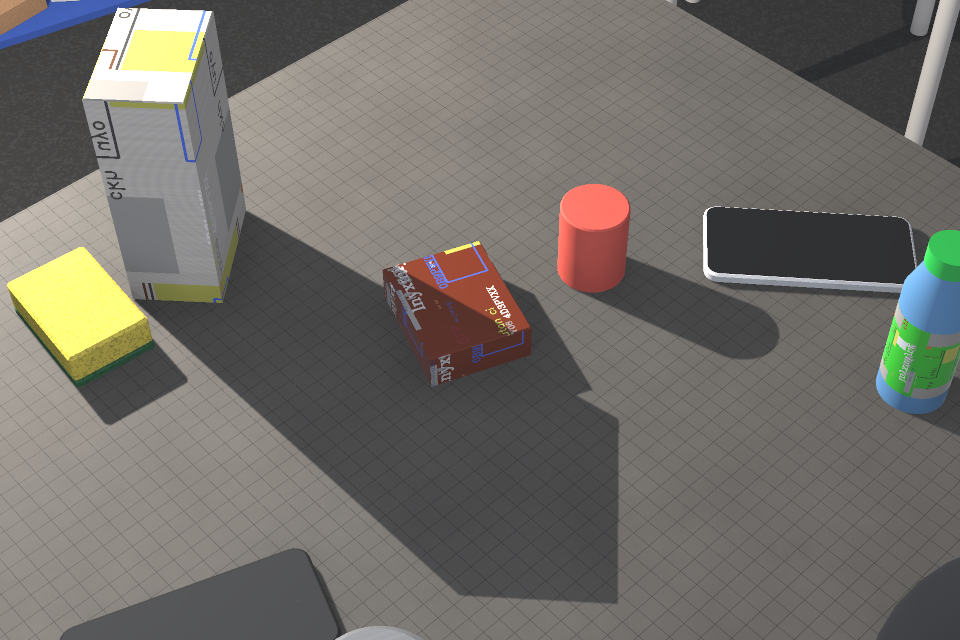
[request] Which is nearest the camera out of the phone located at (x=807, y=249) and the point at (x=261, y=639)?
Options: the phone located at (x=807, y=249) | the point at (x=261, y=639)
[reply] the point at (x=261, y=639)
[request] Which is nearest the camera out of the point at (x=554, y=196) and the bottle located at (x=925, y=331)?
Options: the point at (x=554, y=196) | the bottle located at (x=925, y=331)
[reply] the bottle located at (x=925, y=331)
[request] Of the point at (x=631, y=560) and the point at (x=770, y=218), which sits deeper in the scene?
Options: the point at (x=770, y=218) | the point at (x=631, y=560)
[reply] the point at (x=770, y=218)
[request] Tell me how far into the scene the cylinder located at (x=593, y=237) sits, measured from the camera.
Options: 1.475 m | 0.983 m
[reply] 0.983 m
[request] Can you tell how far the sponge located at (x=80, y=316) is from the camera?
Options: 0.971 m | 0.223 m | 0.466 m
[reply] 0.971 m
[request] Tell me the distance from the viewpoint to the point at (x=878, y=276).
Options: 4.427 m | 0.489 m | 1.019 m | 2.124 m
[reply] 1.019 m
